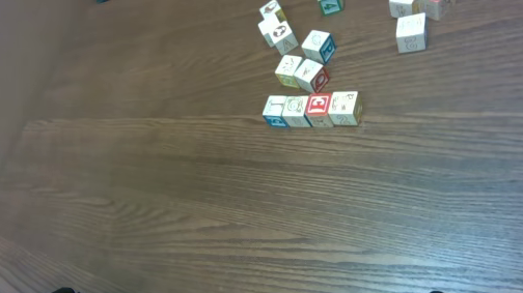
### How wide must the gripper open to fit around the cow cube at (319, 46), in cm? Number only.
4.1

